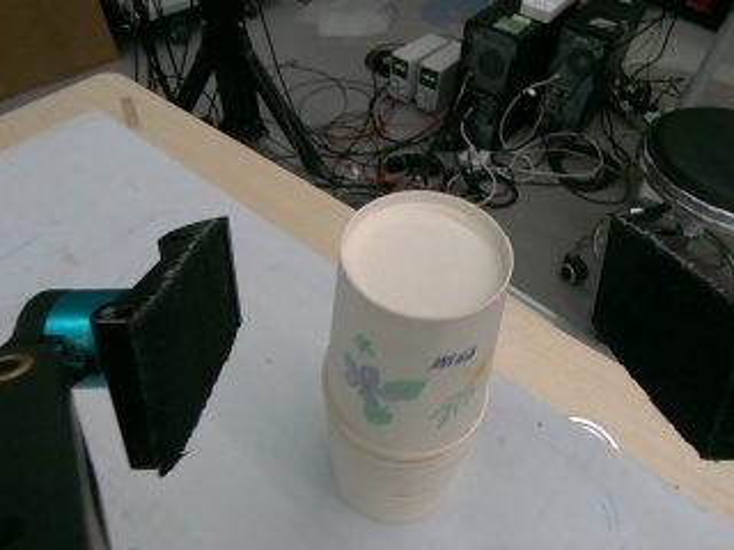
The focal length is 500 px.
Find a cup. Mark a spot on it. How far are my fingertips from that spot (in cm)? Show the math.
Where the fingertips would meet: pixel (415, 303), depth: about 11.2 cm
Cup: pixel (425, 248), depth: about 17.2 cm
Forward = object depth - fingertip depth = 17.2 - 11.2 = 6.0 cm
Right of the fingertips: about 0.8 cm
Down from the fingertips: about -1.5 cm
Straight-line distance = sqrt(forward^2 + right^2 + down^2) = sqrt(6.0^2 + 0.8^2 + (-1.5)^2) = 6.2 cm
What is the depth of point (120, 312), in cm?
7.3
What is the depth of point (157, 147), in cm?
50.9
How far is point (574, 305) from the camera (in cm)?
119.8
